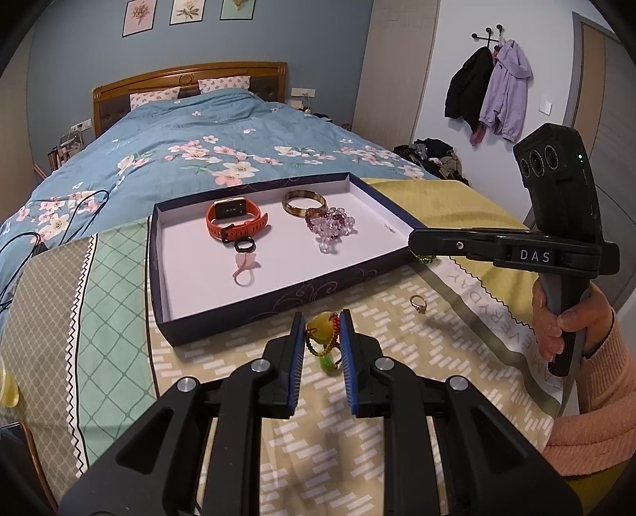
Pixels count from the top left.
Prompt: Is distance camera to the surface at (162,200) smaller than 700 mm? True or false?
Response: true

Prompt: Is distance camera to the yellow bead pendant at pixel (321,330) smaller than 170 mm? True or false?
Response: true

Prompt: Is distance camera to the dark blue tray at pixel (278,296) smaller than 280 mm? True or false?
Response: true

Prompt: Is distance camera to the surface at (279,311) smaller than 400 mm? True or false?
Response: true

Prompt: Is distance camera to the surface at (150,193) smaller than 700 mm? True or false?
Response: true

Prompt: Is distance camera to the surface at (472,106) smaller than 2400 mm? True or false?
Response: true

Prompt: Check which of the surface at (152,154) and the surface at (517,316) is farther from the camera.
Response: the surface at (152,154)

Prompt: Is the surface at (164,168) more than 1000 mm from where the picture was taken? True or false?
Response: false

